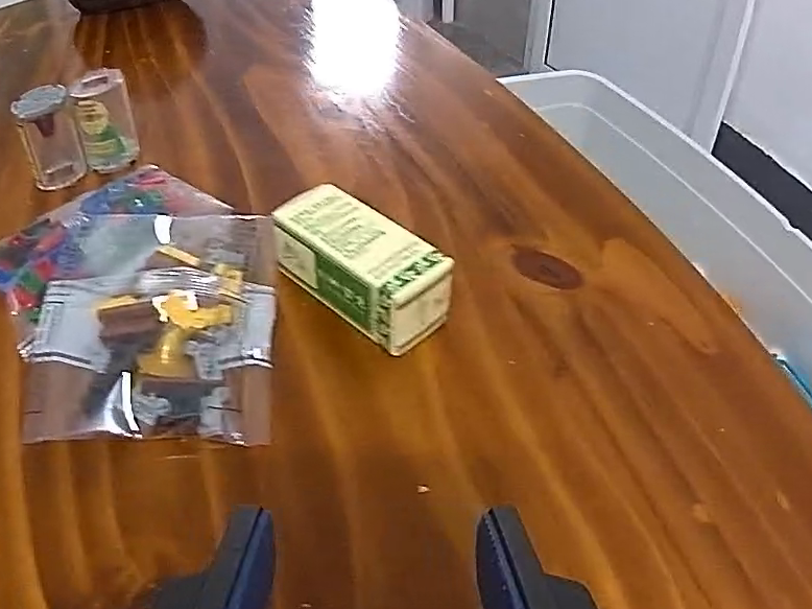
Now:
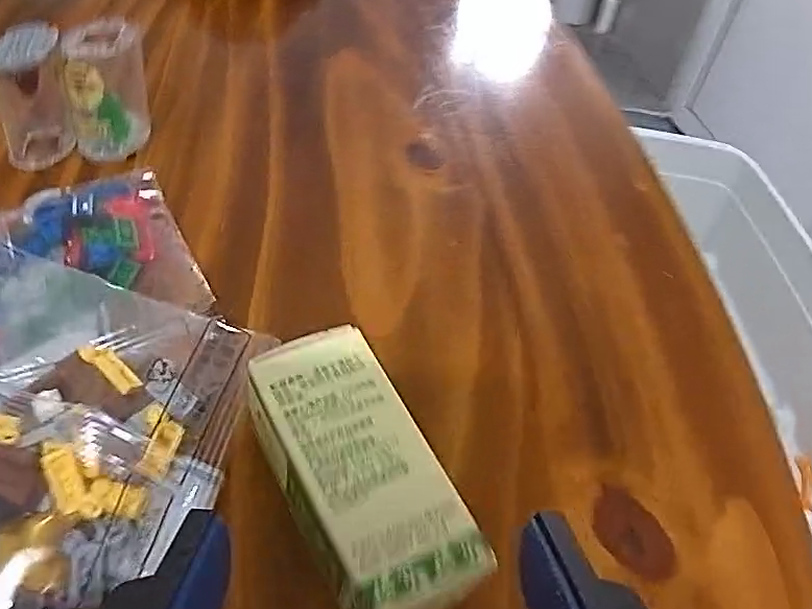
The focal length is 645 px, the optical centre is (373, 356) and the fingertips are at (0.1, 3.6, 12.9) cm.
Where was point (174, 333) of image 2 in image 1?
[213, 229]
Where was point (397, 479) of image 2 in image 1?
[382, 238]
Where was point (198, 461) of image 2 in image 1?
[257, 285]
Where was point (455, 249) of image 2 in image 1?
[373, 155]
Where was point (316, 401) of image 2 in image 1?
[319, 218]
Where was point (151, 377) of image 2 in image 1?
[208, 253]
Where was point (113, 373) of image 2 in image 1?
[183, 257]
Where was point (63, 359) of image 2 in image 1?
[148, 258]
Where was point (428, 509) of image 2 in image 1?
[405, 246]
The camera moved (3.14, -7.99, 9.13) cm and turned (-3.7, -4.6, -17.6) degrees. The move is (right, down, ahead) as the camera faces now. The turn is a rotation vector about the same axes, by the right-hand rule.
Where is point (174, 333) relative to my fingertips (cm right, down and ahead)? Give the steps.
Match in image 1: (213, 229)
Lens distortion: small
Corrected for the turn = (213, 229) rotated by (3.7, 4.6, 17.6) degrees = (316, 153)
Disparity in y = 153 − 333 = -180 px
Pixels from centre = 153 − 356 = -203 px
Depth = (focal length × move down − pixels from centre × move ahead) / disparity = (645 × (-7.99) − (-203) × 9.13) / (-180) = (-5153.55 − (-1853.39)) / (-180) = -3300.16 / (-180) = 18.3 cm
Right of the camera ≈ -5.8 cm
Down from the camera ≈ -0.7 cm
Offset = (right, down, depth) − fingertips = (-5.8, -0.7, 18.3) − (0.1, 3.6, 12.9) = (-5.9, -4.3, 5.4) cm
Is that point where the fingertips would close? no
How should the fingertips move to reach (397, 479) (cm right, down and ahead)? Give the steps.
Match in image 1: (382, 238)
Lens distortion: small
Corrected for the turn = (382, 238) rotated by (3.7, 4.6, 17.6) degrees = (476, 211)
Disparity in y = 211 − 479 = -268 px
Pixels from centre = 211 − 356 = -145 px
Depth = (focal length × move down − pixels from centre × move ahead) / disparity = (645 × (-7.99) − (-145) × 9.13) / (-268) = (-5153.55 − (-1323.85)) / (-268) = -3829.7 / (-268) = 14.3 cm
Right of the camera = (x − centre x) × depth / focal length = (397 − 373) × 14.3 / 645 = 0.5 cm
Down from the camera = (y − centre y) × depth / focal length = (479 − 356) × 14.3 / 645 = 2.7 cm
Offset = (right, down, depth) − fingertips = (0.5, 2.7, 14.3) − (0.1, 3.6, 12.9) = (0.4, -0.9, 1.4) cm
Is that point where the fingertips would close? no
